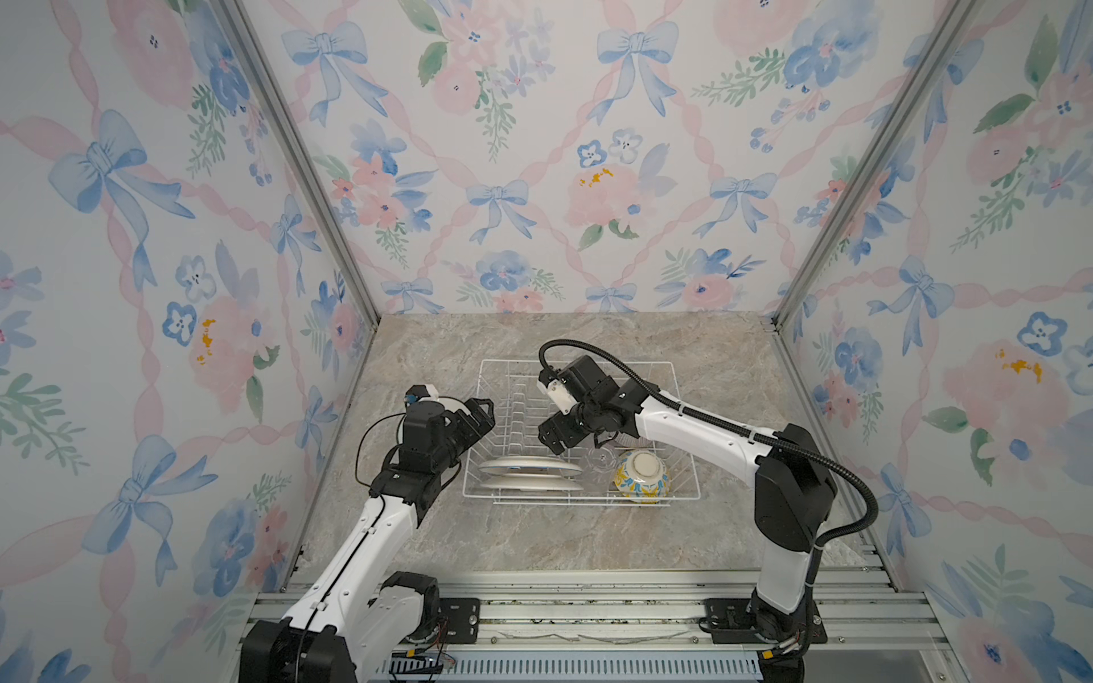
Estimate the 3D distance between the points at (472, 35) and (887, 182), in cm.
86.0
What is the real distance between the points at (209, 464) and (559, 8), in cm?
93.0
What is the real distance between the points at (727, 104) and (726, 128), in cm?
4.6
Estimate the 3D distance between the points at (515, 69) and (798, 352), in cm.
100.1
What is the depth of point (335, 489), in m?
0.915
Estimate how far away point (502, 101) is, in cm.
82.8
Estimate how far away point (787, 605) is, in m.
0.620
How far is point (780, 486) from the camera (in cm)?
46.4
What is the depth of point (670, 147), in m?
0.897
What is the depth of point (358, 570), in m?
0.472
